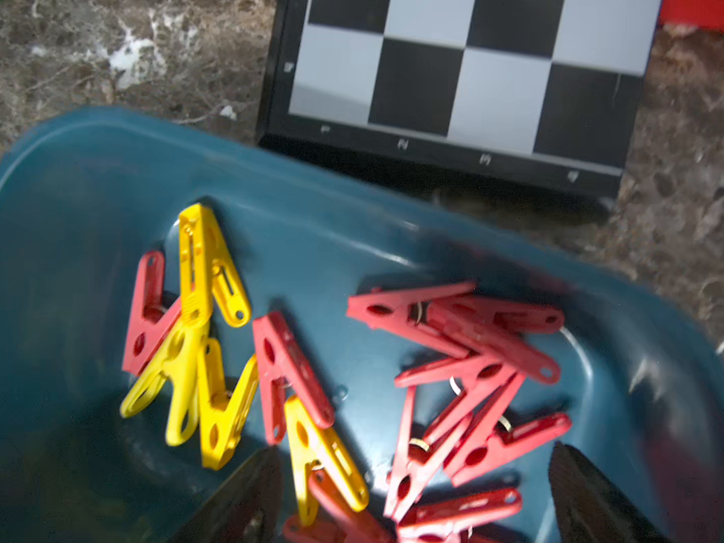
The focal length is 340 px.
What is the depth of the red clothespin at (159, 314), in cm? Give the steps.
Physical size: about 2.4 cm
Edge pixels: (130, 310), (178, 318)
Size in the image = sqrt((178 - 130)^2 + (318 - 310)^2) = 49 px
Depth = focal length * physical size / size in the image = 340 * 2.4 / 49 = 16.7 cm
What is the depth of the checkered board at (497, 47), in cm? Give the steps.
Physical size: about 13.9 cm
Edge pixels: (279, 7), (642, 75)
Size in the image = sqrt((642 - 279)^2 + (75 - 7)^2) = 369 px
Depth = focal length * physical size / size in the image = 340 * 13.9 / 369 = 12.8 cm
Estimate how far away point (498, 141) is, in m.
0.127
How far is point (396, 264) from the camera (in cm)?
15.9
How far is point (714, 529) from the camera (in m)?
0.089
